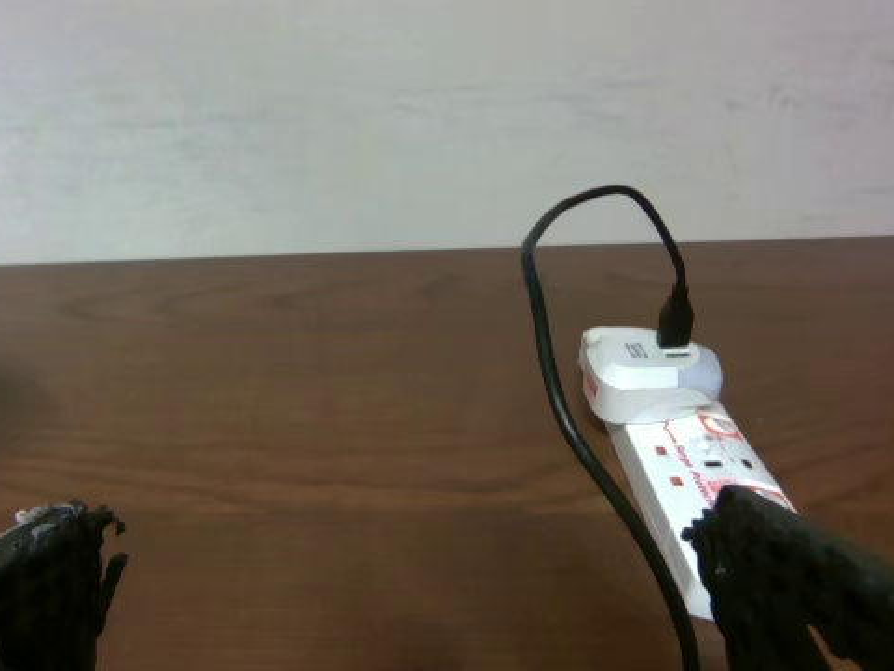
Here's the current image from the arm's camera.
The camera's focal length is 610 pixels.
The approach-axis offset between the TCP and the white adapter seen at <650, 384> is 0.218 m.
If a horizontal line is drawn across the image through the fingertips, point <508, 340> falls above it.
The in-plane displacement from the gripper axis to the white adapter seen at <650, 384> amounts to 0.143 m to the right and 0.092 m down.
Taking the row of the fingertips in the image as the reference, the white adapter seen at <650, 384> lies above it.
